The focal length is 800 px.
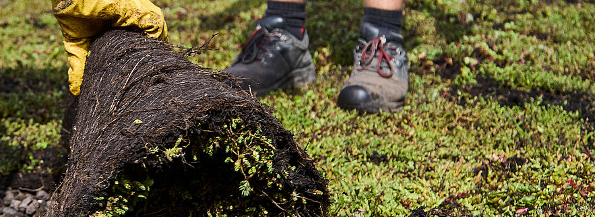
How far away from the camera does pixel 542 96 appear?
10.5 feet

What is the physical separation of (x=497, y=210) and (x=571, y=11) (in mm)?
2696

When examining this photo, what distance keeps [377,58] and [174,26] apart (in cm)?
160

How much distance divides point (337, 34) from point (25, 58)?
1.57 meters

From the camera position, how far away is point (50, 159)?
260cm

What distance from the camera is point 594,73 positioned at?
3521 millimetres

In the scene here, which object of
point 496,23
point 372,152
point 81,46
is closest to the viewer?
point 81,46

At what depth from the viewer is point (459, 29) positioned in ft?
13.9

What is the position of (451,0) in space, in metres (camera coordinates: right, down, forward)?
(0.93, -0.66, 5.00)

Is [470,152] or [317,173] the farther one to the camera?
[470,152]

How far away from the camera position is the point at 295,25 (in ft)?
10.7

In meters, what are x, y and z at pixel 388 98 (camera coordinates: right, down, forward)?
(0.33, -0.04, 2.99)

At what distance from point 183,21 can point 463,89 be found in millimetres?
1789

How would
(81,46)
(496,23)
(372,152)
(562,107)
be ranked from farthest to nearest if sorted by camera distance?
(496,23), (562,107), (372,152), (81,46)

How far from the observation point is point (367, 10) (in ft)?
10.9

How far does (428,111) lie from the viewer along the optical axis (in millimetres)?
3024

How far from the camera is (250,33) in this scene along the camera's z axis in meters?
4.11

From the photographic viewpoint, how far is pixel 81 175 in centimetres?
151

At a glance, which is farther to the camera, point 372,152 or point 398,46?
point 398,46

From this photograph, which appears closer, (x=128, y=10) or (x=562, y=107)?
(x=128, y=10)

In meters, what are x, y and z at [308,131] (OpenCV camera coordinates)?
(0.03, 0.08, 2.77)

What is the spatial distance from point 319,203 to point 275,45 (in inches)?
58.7

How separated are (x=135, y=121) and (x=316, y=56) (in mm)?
2284
